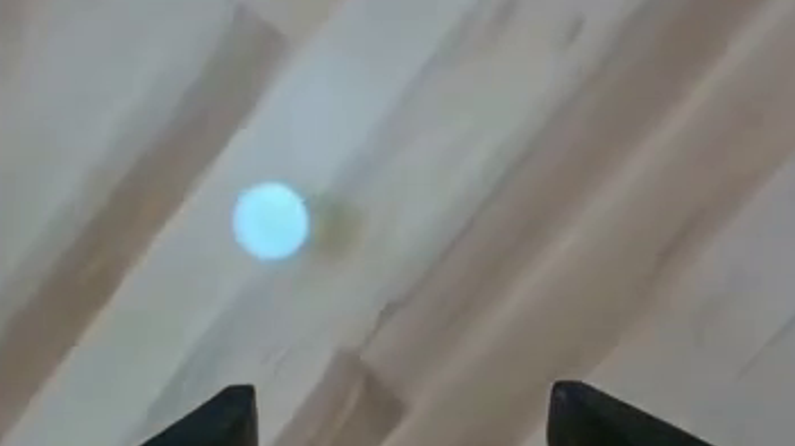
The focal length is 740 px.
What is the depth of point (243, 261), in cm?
31.4
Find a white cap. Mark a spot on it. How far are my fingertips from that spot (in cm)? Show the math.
Where the fingertips would meet: at (403, 419), depth ≈ 11.0 cm
White cap: at (270, 213), depth ≈ 24.9 cm
Ahead = object depth - fingertip depth = 24.9 - 11.0 = 13.9 cm
Right of the fingertips ≈ -3.2 cm
Down from the fingertips ≈ -4.5 cm
Distance = √(ahead² + right² + down²) = √(13.9² + (-3.2)² + (-4.5)²) = 15.0 cm
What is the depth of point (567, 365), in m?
0.30
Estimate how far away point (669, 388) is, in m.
0.29
